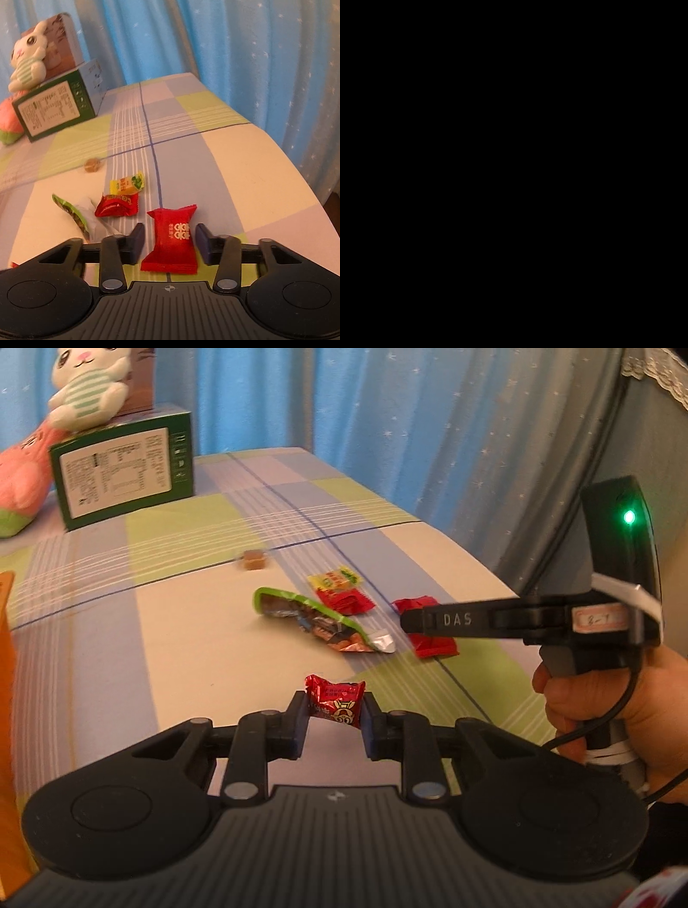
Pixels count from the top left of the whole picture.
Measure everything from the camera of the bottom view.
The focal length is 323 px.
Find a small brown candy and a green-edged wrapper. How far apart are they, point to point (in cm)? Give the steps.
Small brown candy: at (253, 559), depth: about 31.1 cm
Green-edged wrapper: at (318, 617), depth: about 24.2 cm
Difference in the image plane: about 9.0 cm
Depth difference = 31.1 - 24.2 = 6.9 cm
Total distance = sqrt(difference in the image plane^2 + depth difference^2) = sqrt(9.0^2 + 6.9^2) = 11.3 cm
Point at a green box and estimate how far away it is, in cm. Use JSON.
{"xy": [125, 473], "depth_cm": 32.7}
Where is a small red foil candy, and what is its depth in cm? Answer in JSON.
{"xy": [336, 699], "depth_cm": 14.8}
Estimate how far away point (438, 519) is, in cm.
102.1
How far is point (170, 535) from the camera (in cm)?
33.5
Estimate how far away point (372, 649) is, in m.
0.238
